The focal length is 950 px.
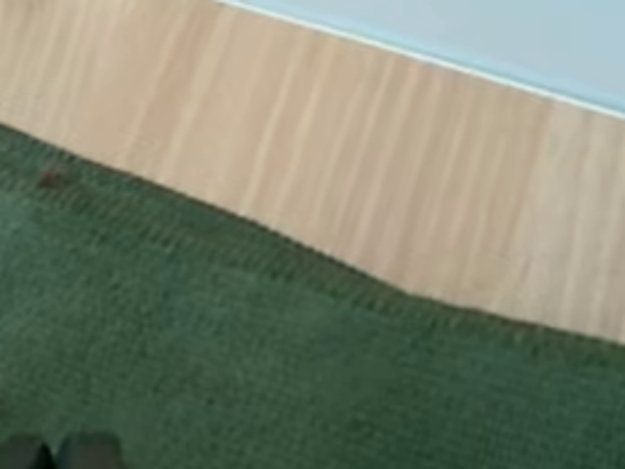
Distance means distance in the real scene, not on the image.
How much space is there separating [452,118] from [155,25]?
75 mm

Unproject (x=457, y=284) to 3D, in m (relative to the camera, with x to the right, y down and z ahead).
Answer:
(0.030, 0.011, 0.207)

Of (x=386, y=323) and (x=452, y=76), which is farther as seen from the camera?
(x=452, y=76)

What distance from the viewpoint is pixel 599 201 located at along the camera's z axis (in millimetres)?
216

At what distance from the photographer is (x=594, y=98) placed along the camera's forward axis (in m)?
0.223

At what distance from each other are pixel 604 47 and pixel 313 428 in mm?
100

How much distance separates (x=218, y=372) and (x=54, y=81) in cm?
8.3

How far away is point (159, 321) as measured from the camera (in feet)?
0.657

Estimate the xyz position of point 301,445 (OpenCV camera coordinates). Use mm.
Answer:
(-3, 42, 191)

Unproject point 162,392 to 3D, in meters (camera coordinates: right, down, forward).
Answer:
(-0.031, 0.033, 0.194)

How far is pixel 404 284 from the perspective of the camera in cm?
20.7

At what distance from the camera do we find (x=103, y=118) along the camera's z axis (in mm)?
221

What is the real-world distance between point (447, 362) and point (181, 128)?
0.080 m

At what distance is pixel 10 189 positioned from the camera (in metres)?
0.212

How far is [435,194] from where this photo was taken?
216 millimetres

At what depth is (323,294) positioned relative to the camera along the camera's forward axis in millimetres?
204

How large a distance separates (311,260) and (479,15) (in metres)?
0.064

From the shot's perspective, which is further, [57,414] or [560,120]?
[560,120]

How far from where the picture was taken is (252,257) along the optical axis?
0.680 ft

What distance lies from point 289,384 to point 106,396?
0.124ft

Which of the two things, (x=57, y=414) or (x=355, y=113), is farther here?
(x=355, y=113)
